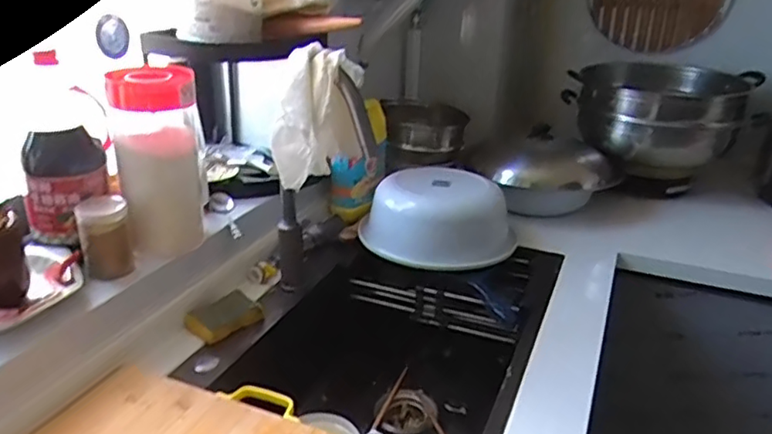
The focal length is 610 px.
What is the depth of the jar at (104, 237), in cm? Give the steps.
Opposite edges: (98, 196), (114, 279)
True size ≈ 11.8 cm
Apparent size = √((114 - 98)² + (279 - 196)²) = 85 px
Distance from the camera = focal length × true size / apparent size = 610 × 11.8 / 85 = 84.7 cm
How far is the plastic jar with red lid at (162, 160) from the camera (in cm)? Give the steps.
Opposite edges: (147, 65), (168, 257)
True size ≈ 28.8 cm
Apparent size = √((168 - 147)² + (257 - 65)²) = 193 px
Distance from the camera = focal length × true size / apparent size = 610 × 28.8 / 193 = 91.0 cm
